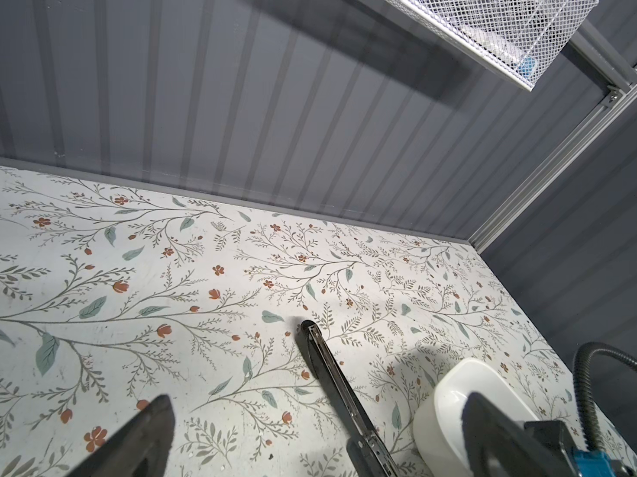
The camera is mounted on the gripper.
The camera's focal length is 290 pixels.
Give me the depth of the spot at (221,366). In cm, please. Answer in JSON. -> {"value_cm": 32.9}
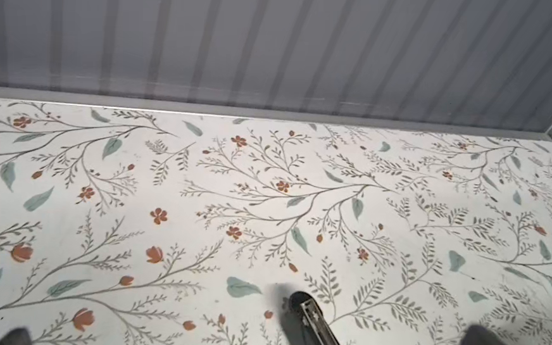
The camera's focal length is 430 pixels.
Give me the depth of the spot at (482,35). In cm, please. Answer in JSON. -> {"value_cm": 62.7}
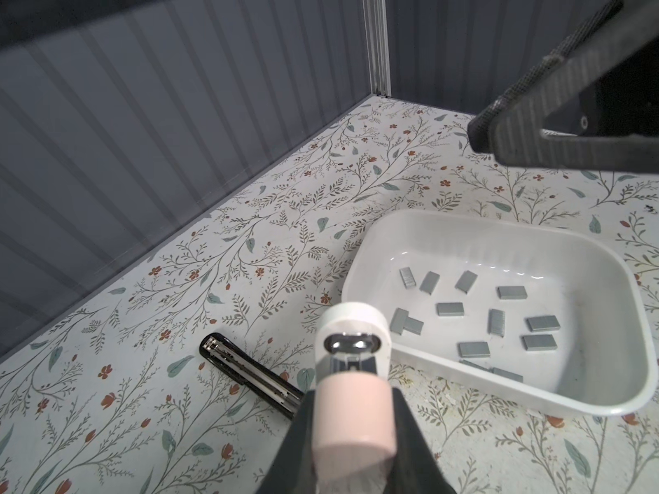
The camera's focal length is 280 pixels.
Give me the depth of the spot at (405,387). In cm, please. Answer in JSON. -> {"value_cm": 27.0}
